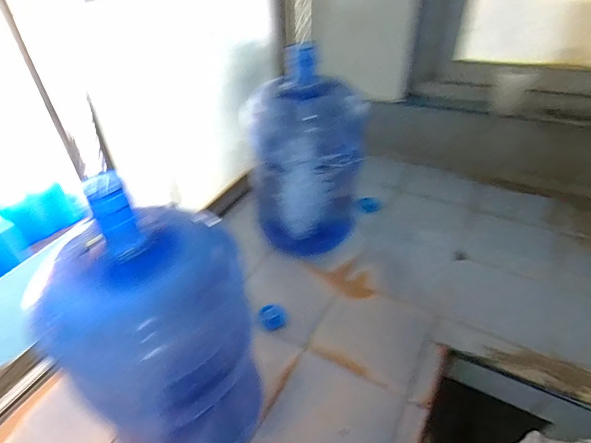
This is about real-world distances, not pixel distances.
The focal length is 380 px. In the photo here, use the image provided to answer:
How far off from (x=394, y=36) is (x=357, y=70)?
0.543 ft

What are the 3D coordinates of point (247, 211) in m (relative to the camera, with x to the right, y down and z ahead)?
(-0.121, -0.024, 0.904)

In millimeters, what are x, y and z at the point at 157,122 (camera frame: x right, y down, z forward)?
(-508, -359, 1315)

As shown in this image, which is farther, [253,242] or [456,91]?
[456,91]

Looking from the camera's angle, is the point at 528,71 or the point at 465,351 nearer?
the point at 465,351

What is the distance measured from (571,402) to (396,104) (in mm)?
867

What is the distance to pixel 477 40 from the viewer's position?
3.562 ft

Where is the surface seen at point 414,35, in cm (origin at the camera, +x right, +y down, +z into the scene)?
(31.6, -50.6, 105.0)

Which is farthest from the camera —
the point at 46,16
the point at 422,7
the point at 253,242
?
the point at 46,16

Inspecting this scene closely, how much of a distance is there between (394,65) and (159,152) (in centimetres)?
85.5

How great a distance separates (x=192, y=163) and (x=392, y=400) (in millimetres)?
1036

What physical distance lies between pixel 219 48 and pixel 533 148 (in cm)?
96.9

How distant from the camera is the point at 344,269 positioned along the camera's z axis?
0.899 metres

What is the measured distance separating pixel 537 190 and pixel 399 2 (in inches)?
26.03

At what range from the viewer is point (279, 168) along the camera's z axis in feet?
2.665

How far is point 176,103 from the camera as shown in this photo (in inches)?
51.33

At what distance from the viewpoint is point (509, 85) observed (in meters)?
1.084

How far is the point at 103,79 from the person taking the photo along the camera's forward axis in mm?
1235

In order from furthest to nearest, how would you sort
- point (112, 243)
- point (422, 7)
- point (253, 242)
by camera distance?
1. point (422, 7)
2. point (253, 242)
3. point (112, 243)

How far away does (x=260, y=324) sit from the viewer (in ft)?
2.551

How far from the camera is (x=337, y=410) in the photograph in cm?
66.3

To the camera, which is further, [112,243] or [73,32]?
[73,32]

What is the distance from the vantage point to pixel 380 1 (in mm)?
1056
